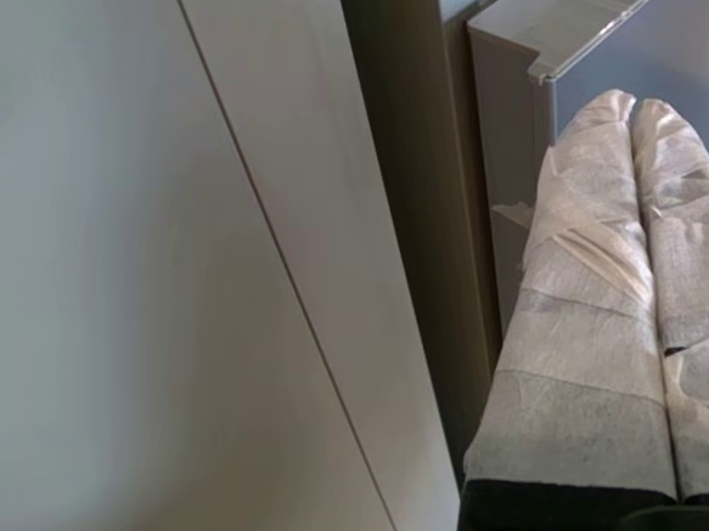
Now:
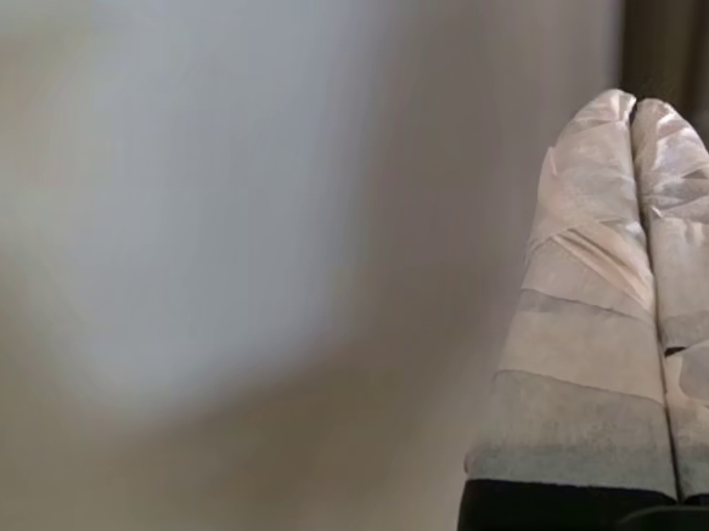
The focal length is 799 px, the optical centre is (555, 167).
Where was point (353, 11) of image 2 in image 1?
out of view
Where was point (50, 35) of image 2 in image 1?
out of view
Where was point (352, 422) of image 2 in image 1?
out of view
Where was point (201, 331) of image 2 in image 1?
out of view
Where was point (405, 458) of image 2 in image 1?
out of view
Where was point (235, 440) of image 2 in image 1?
out of view
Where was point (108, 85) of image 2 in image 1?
out of view
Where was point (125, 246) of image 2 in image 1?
out of view
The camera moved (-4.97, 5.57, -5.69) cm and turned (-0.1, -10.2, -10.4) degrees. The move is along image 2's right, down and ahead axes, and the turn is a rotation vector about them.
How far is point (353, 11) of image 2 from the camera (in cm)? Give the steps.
In image 1: out of view, so can't triangulate
Depth by eye ≈ 33.8 cm
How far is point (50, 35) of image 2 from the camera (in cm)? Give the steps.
In image 1: out of view, so can't triangulate
Depth by eye ≈ 26.4 cm
